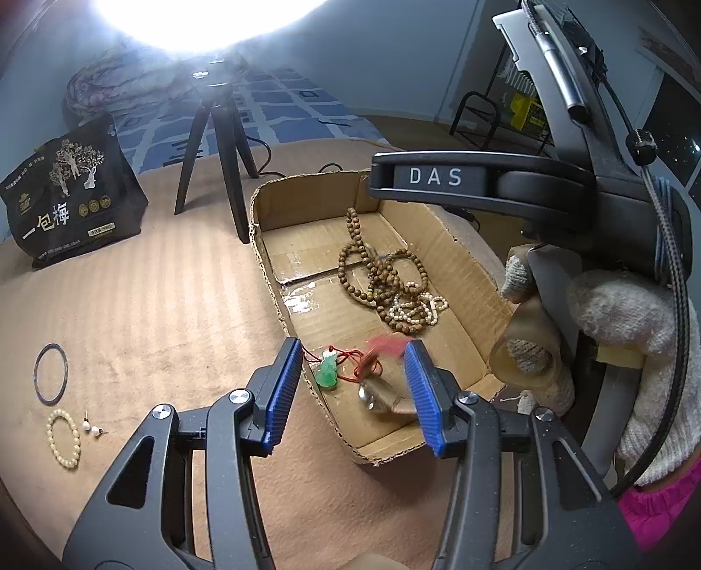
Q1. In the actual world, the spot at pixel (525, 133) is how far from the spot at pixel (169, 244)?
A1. About 223.9 centimetres.

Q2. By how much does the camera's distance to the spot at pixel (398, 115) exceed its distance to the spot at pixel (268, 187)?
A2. About 139.3 centimetres.

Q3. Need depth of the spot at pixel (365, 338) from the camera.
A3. About 23.3 centimetres.

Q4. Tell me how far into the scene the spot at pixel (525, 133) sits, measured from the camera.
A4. About 151.5 centimetres.

